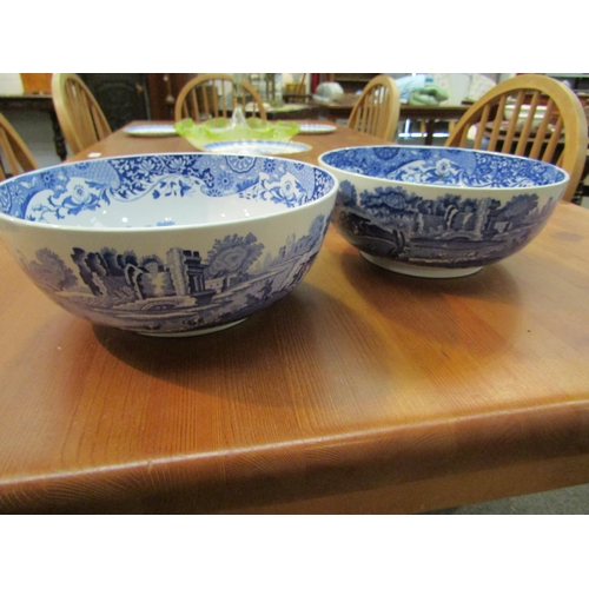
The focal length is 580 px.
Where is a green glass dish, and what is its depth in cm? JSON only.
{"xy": [235, 131], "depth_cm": 127.4}
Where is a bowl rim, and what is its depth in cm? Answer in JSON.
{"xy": [441, 186], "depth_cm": 52.7}
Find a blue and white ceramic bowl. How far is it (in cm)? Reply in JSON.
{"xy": [439, 206], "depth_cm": 53.3}
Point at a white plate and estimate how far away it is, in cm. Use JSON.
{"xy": [257, 147], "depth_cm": 116.8}
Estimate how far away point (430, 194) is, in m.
0.53
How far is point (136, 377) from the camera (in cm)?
46.5
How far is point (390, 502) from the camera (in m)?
0.47
